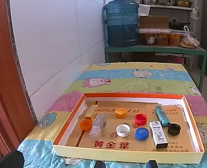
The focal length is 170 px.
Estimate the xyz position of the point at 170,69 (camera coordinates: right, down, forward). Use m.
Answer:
(0.319, -0.078, 0.757)

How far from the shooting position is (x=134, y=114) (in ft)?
1.419

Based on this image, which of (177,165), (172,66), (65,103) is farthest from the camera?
(172,66)

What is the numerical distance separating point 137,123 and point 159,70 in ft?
1.410

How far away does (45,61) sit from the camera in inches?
20.75

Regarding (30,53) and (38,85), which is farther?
(38,85)

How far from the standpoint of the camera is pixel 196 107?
0.435 m

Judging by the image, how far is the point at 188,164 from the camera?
25.7cm

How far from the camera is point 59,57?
618mm

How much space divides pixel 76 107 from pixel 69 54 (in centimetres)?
32.9

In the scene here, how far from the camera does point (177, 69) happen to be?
0.759m

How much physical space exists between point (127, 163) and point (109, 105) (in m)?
0.221

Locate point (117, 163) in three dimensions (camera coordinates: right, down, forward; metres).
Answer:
(0.024, 0.148, 0.283)

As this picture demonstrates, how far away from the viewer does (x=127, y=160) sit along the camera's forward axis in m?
0.282

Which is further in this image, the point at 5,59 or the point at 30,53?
the point at 30,53

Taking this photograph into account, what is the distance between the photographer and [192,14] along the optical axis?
191.1cm

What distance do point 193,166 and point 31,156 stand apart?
0.348 metres

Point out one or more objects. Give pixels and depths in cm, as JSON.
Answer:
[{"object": "tray", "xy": [129, 157], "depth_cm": 27.8}]
